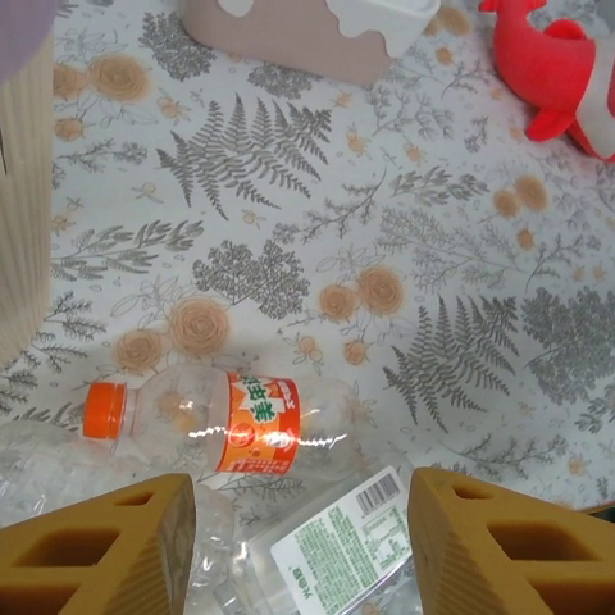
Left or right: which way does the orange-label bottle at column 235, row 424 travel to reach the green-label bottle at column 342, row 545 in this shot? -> right
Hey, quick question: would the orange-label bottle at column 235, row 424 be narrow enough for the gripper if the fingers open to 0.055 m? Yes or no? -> yes
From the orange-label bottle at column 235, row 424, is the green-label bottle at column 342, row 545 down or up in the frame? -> down
